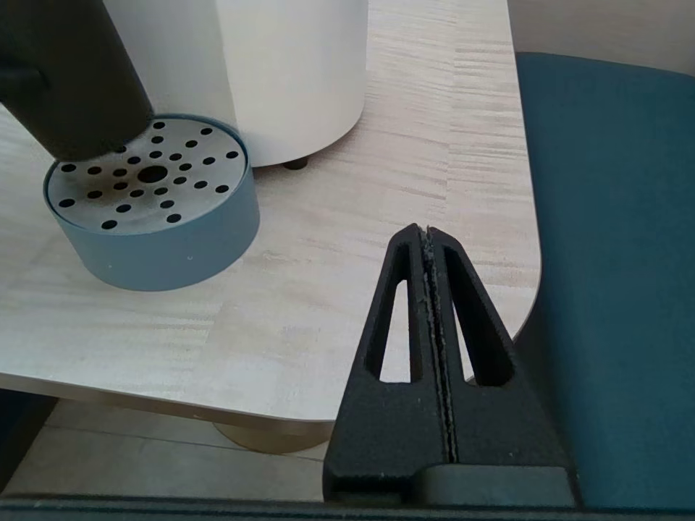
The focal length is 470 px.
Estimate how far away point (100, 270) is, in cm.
28.0
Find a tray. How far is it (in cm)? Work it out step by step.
Position in the image: (153, 218)
Edge pixels: (74, 247), (251, 164)
Span in pixels = sqrt((251 - 74)^2 + (247 - 164)^2) = 195 px
Real span: about 11.4 cm
Distance from the camera = focal length * real span / span in pixels = 470 * 11.4 / 195 = 27.5 cm
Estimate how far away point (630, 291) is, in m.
0.609
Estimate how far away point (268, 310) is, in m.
0.284
